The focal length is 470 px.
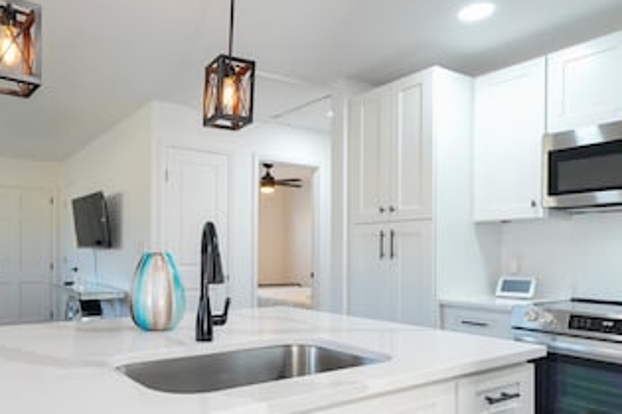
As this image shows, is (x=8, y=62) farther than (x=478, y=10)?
No

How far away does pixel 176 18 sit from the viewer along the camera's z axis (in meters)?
2.56

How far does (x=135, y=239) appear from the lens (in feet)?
12.5

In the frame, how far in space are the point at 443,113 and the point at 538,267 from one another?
112 cm

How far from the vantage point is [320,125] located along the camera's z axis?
480cm

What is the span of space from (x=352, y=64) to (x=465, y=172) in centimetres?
99

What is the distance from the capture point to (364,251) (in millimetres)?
3337

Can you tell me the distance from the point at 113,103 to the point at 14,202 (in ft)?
10.1

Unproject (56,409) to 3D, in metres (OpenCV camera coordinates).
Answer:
(-0.46, 0.37, 0.74)

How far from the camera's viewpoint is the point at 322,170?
4992mm

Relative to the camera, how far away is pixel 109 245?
4.17 meters

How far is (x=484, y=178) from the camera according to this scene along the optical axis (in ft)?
10.4

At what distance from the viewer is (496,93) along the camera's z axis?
318 cm

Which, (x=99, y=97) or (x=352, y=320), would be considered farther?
(x=99, y=97)

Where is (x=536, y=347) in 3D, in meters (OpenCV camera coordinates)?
(0.63, 0.43, 1.57)

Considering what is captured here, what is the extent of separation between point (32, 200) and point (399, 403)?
6008 mm

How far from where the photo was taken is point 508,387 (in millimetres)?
1481

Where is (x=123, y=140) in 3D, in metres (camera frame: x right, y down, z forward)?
(-1.77, -0.62, 4.09)

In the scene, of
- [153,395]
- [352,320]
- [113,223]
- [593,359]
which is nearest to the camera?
[153,395]

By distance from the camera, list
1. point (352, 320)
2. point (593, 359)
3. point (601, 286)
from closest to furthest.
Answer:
point (352, 320) < point (593, 359) < point (601, 286)

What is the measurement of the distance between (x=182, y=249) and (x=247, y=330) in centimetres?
225

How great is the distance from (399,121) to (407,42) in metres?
0.46

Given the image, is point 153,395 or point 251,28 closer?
point 153,395
